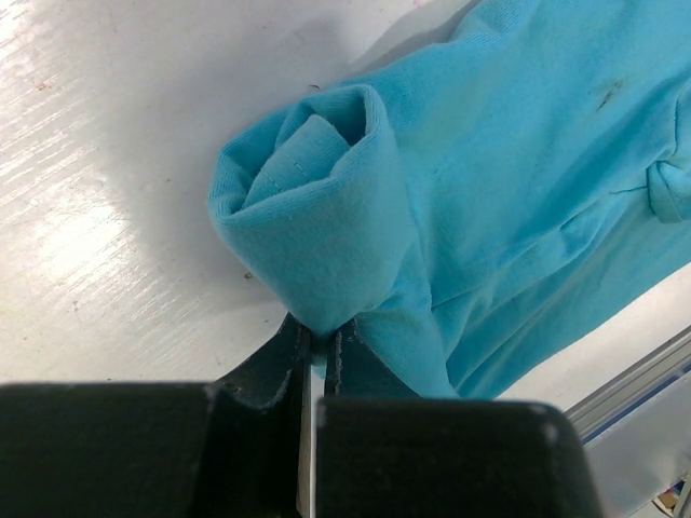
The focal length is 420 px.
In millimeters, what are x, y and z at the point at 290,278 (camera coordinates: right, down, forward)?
(-14, 5, 111)

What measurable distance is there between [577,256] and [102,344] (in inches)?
7.49

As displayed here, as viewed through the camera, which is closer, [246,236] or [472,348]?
[246,236]

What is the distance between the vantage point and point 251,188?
0.11 meters

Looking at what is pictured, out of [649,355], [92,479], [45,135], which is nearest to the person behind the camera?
[92,479]

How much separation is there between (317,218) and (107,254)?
0.211 ft

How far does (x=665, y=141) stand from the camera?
15.7 cm

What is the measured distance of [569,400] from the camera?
322mm

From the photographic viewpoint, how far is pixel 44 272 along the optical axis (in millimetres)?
116

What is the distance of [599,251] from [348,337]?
0.16m

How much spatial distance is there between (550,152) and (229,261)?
0.404 feet

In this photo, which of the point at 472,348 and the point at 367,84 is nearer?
the point at 367,84

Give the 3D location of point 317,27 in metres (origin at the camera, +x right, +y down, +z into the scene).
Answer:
(-0.007, -0.060, 0.108)

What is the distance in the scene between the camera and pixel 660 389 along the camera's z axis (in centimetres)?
38.2

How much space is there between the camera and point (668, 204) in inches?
7.43

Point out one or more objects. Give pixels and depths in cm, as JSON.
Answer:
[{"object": "shirt", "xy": [325, 206], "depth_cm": 10.1}, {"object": "teal t-shirt", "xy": [518, 162], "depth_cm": 15.5}]

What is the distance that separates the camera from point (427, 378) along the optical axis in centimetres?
16.7

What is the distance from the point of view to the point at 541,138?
0.500ft
